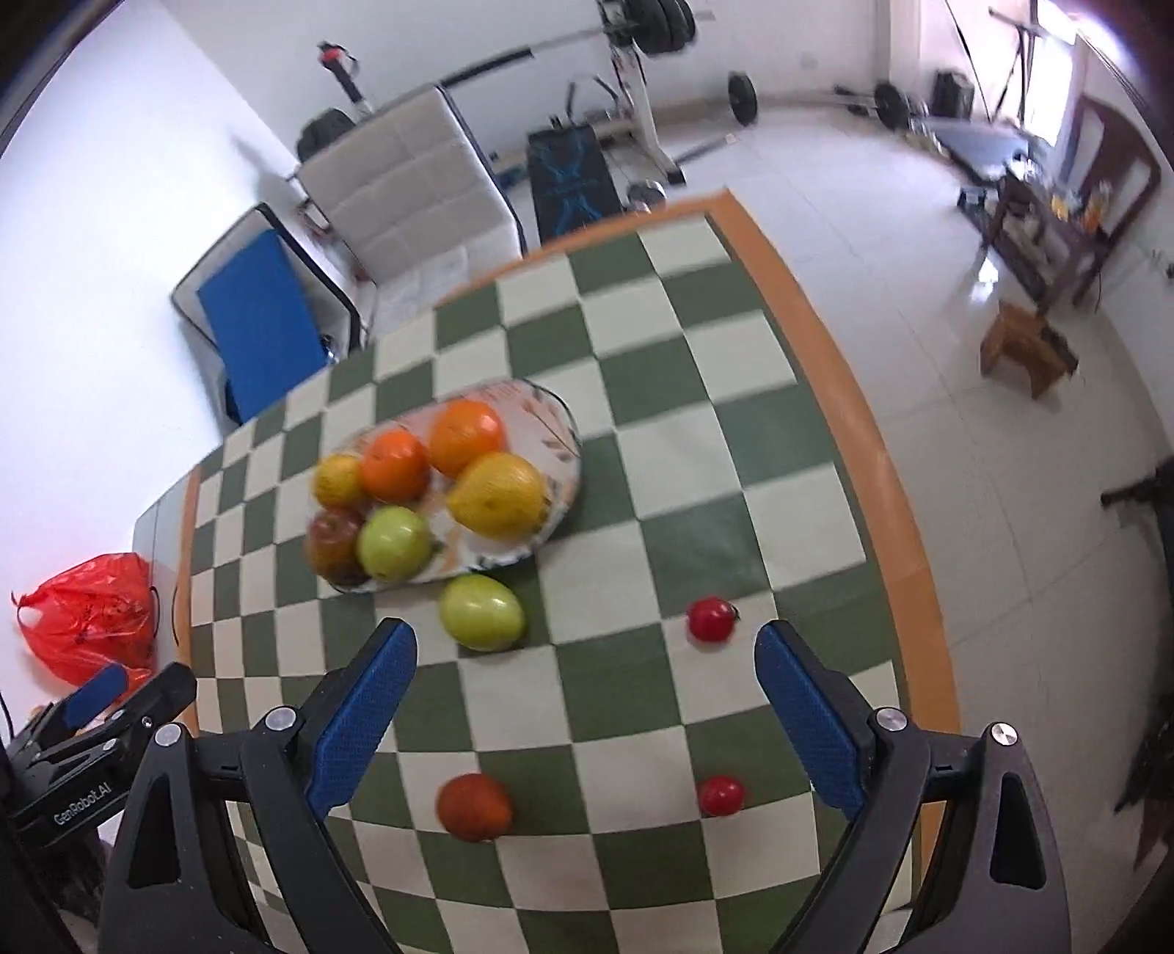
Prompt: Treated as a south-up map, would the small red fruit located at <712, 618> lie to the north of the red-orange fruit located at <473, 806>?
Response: no

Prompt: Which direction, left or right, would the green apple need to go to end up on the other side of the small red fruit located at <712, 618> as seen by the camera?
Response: right

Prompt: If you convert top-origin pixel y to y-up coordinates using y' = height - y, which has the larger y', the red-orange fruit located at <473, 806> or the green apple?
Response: the green apple

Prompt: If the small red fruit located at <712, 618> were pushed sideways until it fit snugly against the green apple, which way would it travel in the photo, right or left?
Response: left

